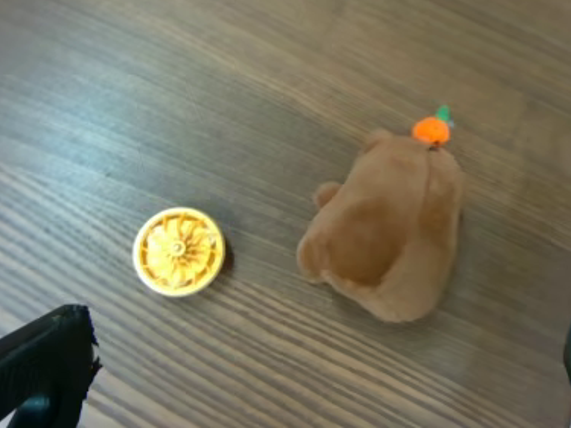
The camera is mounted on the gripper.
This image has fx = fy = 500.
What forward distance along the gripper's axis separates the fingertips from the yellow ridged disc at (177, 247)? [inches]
Along the tool axis, the yellow ridged disc at (177, 247) sits beyond the tool tip by 6.3 in.
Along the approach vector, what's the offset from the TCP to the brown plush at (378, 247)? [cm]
Along the gripper's pointing direction, the brown plush at (378, 247) lies ahead of the fingertips by 13.5 cm.
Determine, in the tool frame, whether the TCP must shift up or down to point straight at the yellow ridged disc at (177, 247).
To aim directly at the yellow ridged disc at (177, 247), the end effector must shift, in its own frame, down.
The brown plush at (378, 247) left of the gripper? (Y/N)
N
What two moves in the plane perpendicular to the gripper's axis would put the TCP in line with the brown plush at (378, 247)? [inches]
Aligning the claw with the brown plush at (378, 247) in the gripper's frame takes 0.9 in right and 3.2 in down.
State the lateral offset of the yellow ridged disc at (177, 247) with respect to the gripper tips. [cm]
The left-right offset of the yellow ridged disc at (177, 247) with respect to the end effector is 8.9 cm left.
